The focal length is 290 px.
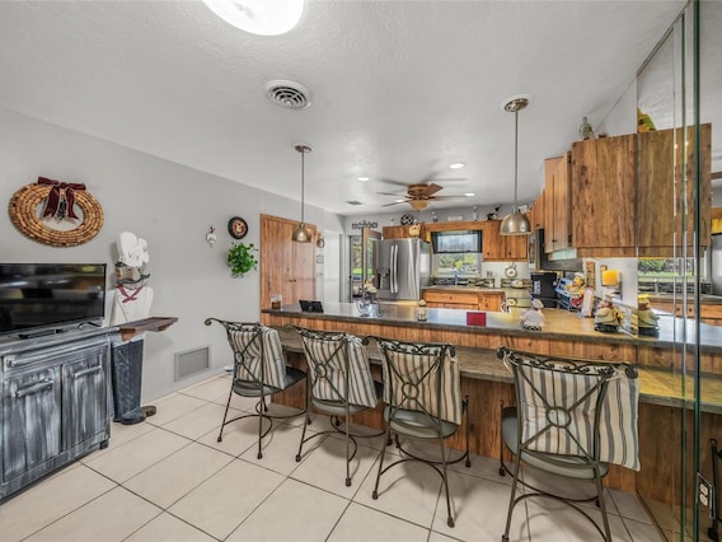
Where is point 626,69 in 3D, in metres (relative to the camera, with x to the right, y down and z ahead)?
(1.57, -1.19, 1.61)

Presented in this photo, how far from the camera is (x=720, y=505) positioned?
1.45 meters

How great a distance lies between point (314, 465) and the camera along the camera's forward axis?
2163 mm

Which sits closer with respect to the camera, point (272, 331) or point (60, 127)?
point (272, 331)

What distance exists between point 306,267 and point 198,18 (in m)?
4.48

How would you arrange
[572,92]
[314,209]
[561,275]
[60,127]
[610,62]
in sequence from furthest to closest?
1. [314,209]
2. [561,275]
3. [60,127]
4. [572,92]
5. [610,62]

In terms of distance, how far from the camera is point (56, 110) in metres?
2.38

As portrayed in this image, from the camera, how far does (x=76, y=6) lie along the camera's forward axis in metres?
1.42

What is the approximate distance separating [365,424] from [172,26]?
3.02m

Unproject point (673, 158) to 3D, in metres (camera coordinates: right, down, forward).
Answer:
(1.64, -0.59, 1.42)

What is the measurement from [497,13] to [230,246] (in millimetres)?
3898

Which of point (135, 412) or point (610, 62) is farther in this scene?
point (135, 412)

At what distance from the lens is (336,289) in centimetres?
693

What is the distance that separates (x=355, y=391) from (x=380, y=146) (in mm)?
2231

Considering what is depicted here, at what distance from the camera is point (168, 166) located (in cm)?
346

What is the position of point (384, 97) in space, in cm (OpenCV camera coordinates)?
(17, -120, 201)

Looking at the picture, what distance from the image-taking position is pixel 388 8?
1.32m

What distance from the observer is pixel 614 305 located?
1.97 meters

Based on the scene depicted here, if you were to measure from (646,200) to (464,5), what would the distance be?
1449 millimetres

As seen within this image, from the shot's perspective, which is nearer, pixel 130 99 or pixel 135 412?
pixel 130 99

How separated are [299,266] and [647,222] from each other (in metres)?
4.85

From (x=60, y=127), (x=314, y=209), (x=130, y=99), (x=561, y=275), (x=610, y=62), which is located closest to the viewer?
(x=610, y=62)

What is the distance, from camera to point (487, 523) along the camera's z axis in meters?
1.61
